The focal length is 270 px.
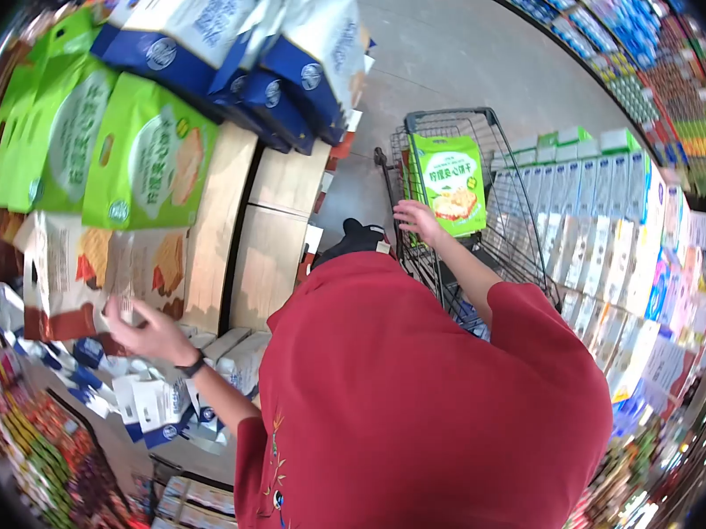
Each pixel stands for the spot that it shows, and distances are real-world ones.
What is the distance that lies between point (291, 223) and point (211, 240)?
9.89 inches

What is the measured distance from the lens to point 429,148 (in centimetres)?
85.9

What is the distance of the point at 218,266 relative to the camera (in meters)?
0.681

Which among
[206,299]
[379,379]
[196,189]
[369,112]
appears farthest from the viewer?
[369,112]

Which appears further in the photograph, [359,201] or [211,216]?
[359,201]

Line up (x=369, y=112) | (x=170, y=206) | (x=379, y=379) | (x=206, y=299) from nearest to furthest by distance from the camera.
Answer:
(x=379, y=379), (x=170, y=206), (x=206, y=299), (x=369, y=112)

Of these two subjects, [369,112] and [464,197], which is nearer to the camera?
[464,197]

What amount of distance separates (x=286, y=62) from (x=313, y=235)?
54.5 cm

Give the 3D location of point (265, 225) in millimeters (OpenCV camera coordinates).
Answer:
(-268, -120, 804)

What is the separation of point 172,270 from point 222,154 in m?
0.334

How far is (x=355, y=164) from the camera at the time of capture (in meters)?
1.569

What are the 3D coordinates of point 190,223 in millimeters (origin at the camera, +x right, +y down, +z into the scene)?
(-430, -108, 622)

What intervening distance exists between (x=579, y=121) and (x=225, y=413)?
2.917 m

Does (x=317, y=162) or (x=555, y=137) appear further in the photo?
(x=555, y=137)

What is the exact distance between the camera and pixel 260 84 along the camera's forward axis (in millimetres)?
374

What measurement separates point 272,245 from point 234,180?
24.7 cm

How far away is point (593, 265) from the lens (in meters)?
0.662

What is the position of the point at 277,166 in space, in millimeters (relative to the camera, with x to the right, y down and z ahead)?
(-231, -299, 776)

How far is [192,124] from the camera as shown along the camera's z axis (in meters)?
0.472

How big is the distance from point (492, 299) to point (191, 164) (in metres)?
0.680

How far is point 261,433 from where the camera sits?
366 mm

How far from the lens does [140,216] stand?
0.409 m

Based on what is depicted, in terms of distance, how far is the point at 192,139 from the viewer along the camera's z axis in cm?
50.0
